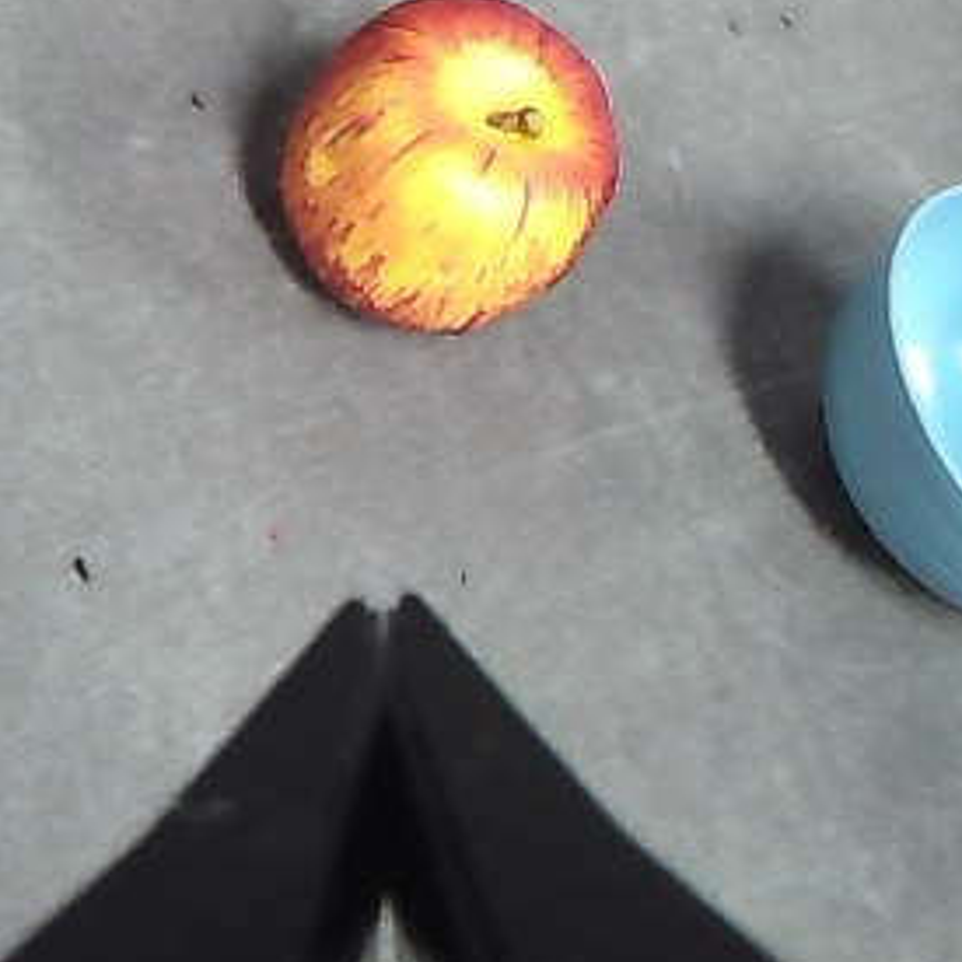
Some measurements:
Q: the apple how wide
A: 6.9cm.
Q: From where this photo was taken, how far away is the apple?
A: 33.8cm.
